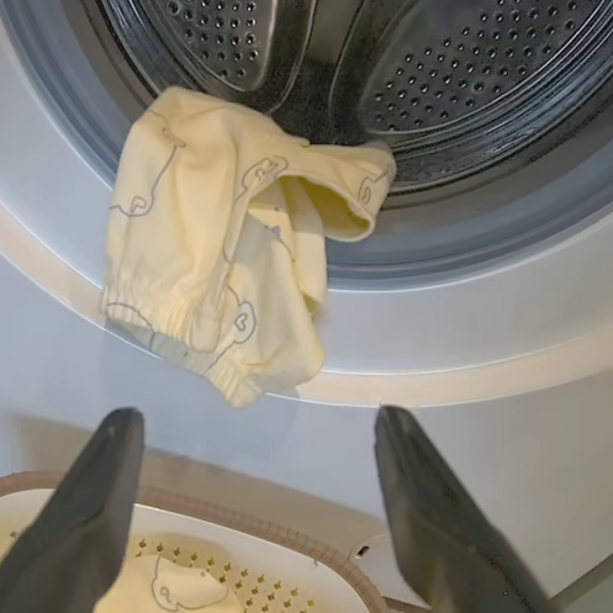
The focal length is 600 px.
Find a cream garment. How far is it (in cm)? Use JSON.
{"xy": [232, 202], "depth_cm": 29.3}
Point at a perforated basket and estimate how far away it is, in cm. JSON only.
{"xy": [308, 597], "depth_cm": 41.0}
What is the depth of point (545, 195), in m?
0.28
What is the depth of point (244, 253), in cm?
31.0
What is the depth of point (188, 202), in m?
0.30
